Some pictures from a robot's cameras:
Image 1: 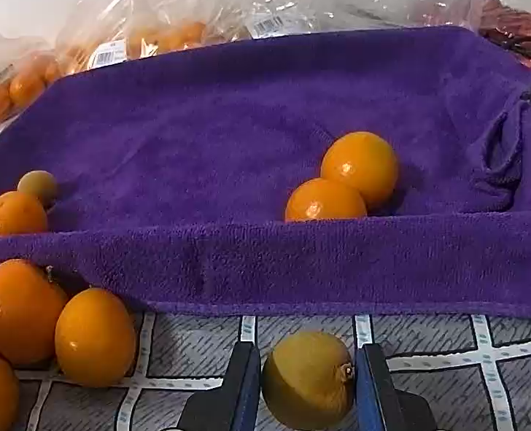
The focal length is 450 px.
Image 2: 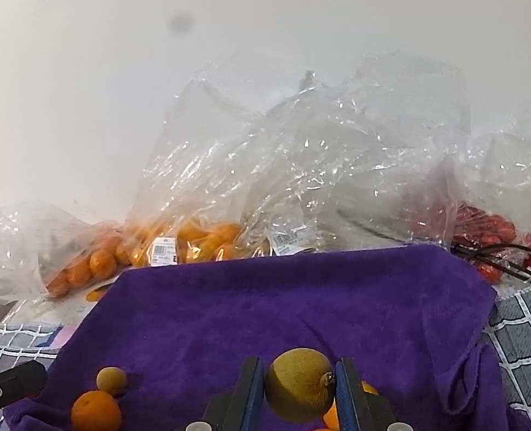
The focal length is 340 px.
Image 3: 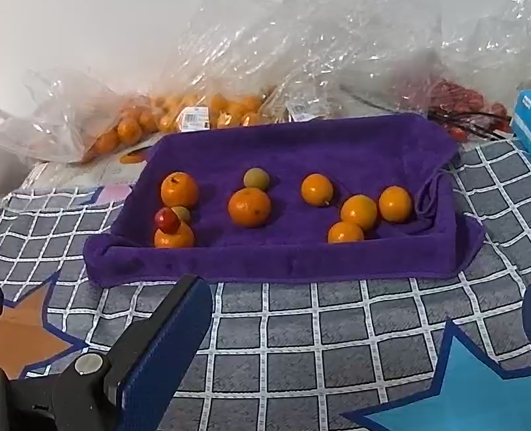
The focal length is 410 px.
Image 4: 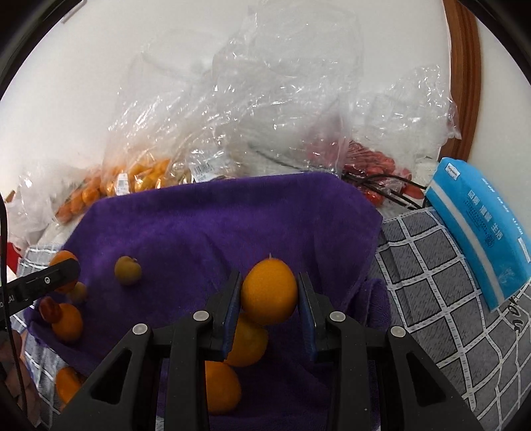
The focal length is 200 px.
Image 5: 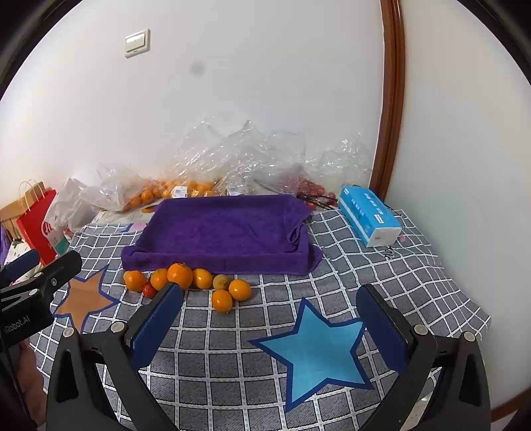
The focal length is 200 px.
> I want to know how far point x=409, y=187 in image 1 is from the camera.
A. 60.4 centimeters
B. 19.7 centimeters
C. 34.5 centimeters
B. 19.7 centimeters
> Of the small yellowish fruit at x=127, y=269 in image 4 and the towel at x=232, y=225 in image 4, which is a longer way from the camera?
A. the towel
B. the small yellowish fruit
A. the towel
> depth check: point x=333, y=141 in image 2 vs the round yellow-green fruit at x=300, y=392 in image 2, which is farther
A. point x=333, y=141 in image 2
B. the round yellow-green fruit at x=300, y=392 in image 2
A. point x=333, y=141 in image 2
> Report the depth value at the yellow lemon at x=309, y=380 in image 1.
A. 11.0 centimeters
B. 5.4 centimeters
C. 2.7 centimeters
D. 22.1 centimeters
A. 11.0 centimeters
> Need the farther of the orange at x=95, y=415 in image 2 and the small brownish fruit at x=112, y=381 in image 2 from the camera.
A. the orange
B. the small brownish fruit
B. the small brownish fruit
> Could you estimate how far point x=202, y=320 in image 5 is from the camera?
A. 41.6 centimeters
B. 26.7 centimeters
B. 26.7 centimeters
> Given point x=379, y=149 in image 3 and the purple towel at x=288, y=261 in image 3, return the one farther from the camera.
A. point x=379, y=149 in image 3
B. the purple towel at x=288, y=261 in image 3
A. point x=379, y=149 in image 3
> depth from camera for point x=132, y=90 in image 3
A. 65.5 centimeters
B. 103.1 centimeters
A. 65.5 centimeters
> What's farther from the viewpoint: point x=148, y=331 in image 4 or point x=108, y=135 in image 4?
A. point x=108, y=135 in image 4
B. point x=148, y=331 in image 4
A. point x=108, y=135 in image 4
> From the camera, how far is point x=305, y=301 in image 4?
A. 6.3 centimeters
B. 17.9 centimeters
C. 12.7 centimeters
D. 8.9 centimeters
D. 8.9 centimeters
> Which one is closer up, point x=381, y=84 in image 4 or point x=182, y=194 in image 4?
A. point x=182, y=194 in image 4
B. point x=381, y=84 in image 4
A. point x=182, y=194 in image 4
